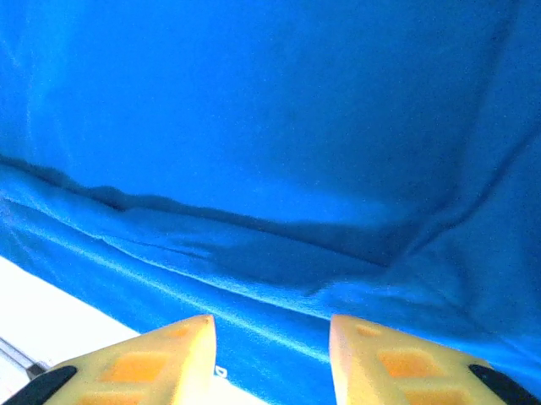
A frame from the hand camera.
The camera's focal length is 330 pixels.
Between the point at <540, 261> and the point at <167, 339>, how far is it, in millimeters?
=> Best guess: 99mm.
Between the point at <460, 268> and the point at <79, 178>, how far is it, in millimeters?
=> Best guess: 205mm.
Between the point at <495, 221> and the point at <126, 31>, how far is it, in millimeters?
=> Best guess: 155mm.
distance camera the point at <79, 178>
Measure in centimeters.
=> Depth: 20.1cm.
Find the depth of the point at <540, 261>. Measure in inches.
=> I'd estimate 3.5in.
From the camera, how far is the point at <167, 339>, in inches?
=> Looks like 2.9in.
